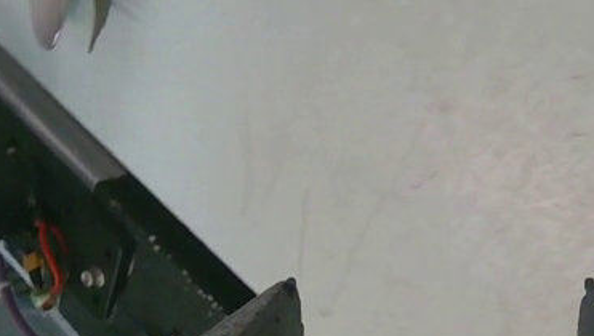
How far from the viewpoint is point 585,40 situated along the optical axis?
221 millimetres

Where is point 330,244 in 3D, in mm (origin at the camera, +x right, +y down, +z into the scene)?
(16, 35, 322)

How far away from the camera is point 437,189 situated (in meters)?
0.275

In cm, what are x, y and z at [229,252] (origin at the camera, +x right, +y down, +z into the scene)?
(-3.3, 4.4, 37.2)

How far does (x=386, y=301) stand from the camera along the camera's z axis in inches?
12.07

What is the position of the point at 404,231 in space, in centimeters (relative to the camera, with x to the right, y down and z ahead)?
(4.6, 2.7, 29.1)

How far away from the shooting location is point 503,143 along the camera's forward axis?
0.249m

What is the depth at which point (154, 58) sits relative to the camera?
377 millimetres

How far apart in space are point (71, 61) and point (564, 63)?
0.967 ft

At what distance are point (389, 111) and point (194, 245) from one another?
16.2cm

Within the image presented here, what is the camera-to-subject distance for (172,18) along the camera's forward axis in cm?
36.0

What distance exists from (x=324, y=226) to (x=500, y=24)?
127mm

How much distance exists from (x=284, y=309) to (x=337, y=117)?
0.178m

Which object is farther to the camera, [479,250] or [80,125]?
[80,125]

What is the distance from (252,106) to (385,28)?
86 mm

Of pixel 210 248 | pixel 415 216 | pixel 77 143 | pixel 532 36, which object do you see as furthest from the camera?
pixel 77 143

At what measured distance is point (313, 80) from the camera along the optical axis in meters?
0.308

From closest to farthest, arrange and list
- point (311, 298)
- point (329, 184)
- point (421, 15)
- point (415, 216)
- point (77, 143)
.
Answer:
1. point (421, 15)
2. point (415, 216)
3. point (329, 184)
4. point (311, 298)
5. point (77, 143)

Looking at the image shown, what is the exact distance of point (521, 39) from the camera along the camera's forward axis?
0.237 m

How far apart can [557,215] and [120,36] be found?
0.827ft

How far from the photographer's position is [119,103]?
16.02 inches

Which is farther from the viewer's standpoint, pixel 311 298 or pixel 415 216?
pixel 311 298

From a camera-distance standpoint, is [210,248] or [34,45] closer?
[210,248]
